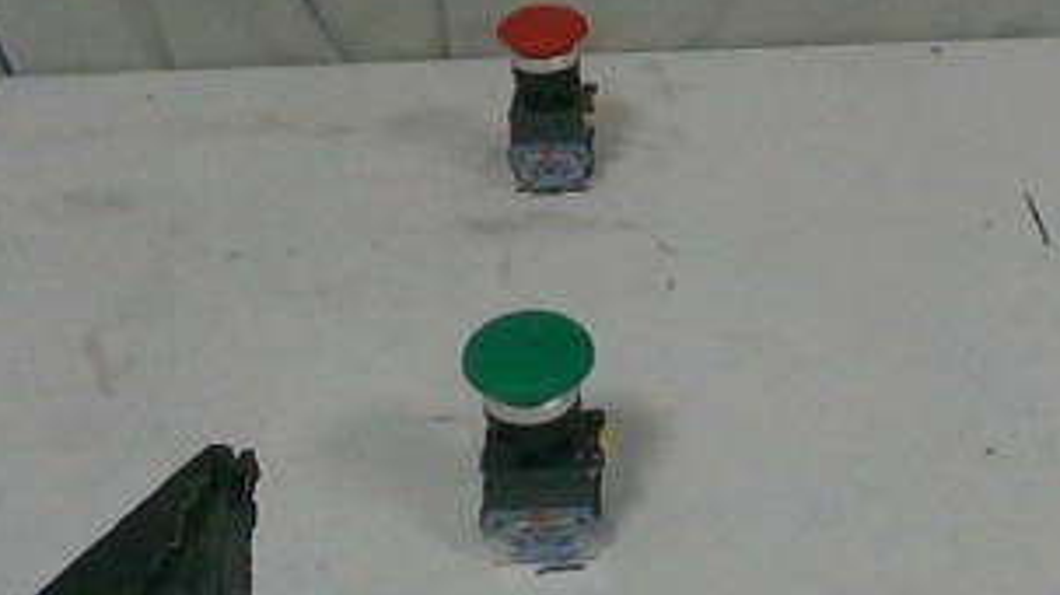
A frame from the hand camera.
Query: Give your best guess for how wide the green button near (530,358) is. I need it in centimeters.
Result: about 3.7 cm
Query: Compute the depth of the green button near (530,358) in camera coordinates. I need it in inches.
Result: about 15.6 in
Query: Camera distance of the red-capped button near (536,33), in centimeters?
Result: about 58.2 cm
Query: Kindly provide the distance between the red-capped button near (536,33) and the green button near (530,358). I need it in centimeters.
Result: about 21.4 cm
